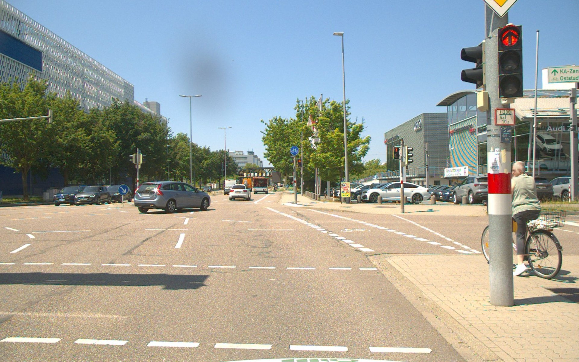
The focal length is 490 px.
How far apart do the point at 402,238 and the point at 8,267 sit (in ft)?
28.9

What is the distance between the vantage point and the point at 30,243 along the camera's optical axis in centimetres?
1184

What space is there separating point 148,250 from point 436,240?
6939 mm

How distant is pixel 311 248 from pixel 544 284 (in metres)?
5.04

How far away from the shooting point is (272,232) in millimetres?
13925

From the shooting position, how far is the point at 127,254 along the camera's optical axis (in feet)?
32.0

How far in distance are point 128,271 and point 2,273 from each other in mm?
1949

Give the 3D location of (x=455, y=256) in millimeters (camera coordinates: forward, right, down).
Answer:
(9656, 3204, 1478)

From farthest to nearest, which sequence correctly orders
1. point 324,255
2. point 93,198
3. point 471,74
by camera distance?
point 93,198 → point 324,255 → point 471,74

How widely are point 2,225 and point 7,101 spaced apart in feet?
132

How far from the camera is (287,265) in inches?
345

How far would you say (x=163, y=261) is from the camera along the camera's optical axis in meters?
9.00

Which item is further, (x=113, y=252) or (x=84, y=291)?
(x=113, y=252)

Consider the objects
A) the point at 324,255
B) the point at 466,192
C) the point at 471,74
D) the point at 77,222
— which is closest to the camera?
the point at 471,74

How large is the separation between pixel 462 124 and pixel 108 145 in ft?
153

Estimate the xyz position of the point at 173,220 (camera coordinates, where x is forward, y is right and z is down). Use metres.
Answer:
(18.52, -4.58, 1.52)

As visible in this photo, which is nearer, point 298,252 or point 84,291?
point 84,291

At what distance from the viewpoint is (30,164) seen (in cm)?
5537

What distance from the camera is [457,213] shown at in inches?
858

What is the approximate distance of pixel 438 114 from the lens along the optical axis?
2981 inches

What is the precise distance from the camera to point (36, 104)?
56223 millimetres

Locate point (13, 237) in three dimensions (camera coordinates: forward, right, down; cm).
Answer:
(1331, -768, 154)

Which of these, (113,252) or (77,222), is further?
(77,222)
